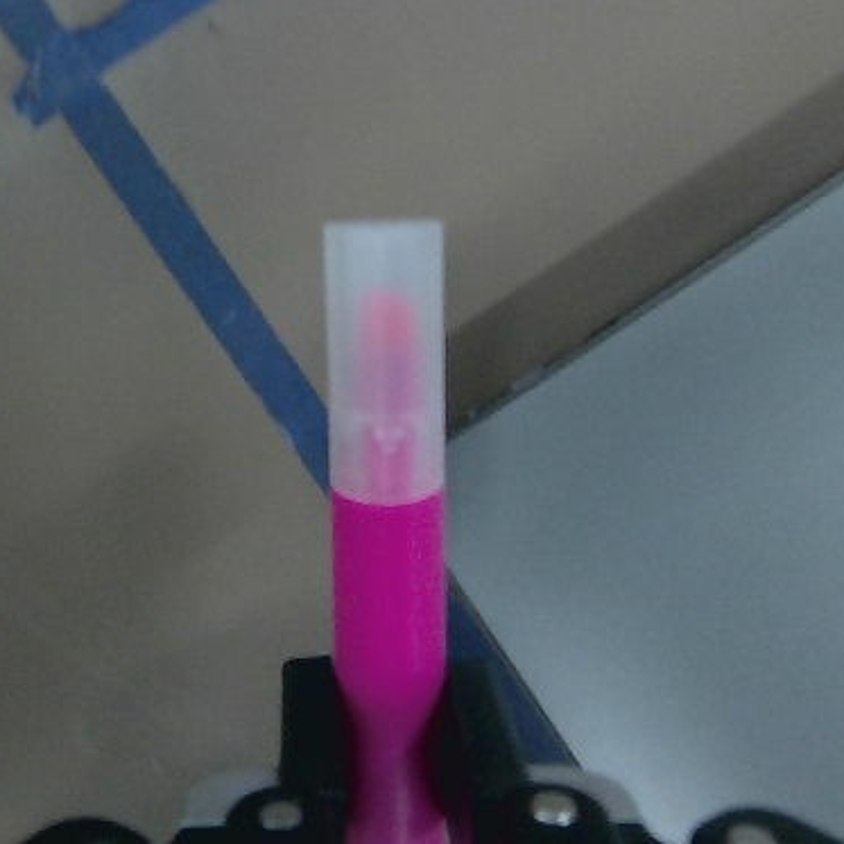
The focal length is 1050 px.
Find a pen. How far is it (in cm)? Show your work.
Position in the image: (381, 263)
Opposite edges: (333, 553), (441, 552)
Size in the image = √((441 − 333)² + (553 − 552)²) = 108 px
Actual size ≈ 1.5 cm
Depth = focal length × actual size / size in the image = 1050 × 1.5 / 108 = 14.6 cm
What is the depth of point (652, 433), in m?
0.212
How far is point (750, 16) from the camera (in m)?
0.209
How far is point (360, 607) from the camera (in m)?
0.144
